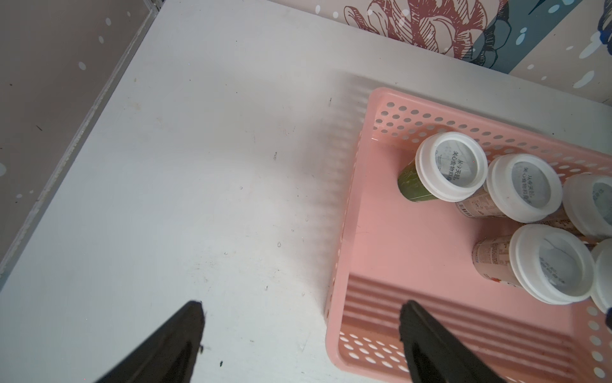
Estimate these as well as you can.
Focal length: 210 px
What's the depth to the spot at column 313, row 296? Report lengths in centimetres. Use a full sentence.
From the lens, the spot at column 313, row 296 is about 25.4 centimetres away.

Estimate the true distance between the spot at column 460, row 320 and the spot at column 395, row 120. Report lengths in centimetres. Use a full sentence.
The straight-line distance between the spot at column 460, row 320 and the spot at column 395, row 120 is 24.2 centimetres.

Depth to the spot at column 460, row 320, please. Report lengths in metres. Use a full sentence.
The depth of the spot at column 460, row 320 is 0.261 metres.

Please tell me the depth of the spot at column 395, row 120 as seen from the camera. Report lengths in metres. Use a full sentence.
The z-distance from the camera to the spot at column 395, row 120 is 0.270 metres.

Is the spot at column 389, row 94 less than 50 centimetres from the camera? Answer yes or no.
yes

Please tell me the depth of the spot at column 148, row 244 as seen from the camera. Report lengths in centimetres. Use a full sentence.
The estimated depth of the spot at column 148, row 244 from the camera is 25.3 centimetres.

